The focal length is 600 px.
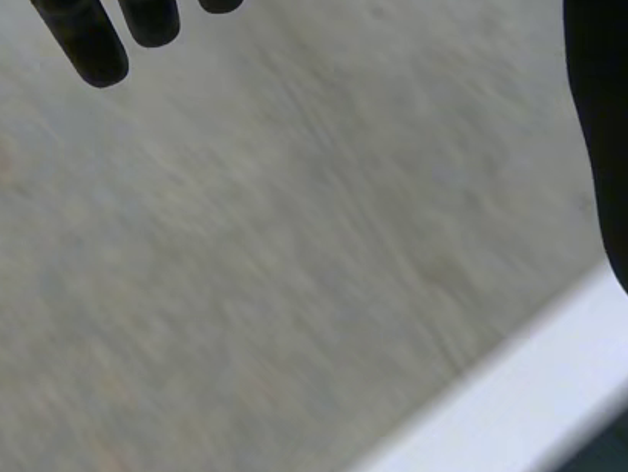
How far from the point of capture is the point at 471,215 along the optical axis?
59.4cm

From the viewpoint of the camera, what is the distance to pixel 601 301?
58.9 centimetres

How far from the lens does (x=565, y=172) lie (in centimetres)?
62.2

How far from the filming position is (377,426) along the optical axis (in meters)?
0.573

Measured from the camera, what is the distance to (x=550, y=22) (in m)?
0.613

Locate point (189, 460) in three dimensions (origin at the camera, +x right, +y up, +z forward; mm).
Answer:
(-108, -194, 528)

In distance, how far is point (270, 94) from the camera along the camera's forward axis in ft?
1.767

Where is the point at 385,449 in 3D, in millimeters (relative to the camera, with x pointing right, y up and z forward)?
(67, -201, 568)

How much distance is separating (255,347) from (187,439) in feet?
0.316

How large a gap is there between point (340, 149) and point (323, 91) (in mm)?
56

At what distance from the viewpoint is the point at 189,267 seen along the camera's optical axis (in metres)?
0.523

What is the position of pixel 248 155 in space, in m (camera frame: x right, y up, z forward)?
(-0.057, 0.072, 0.535)

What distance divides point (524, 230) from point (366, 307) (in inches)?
7.35

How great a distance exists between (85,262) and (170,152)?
0.116 metres

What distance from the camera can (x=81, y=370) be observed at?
503 mm

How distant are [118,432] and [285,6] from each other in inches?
15.67

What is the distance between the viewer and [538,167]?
613mm

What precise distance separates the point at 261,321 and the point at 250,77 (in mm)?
217
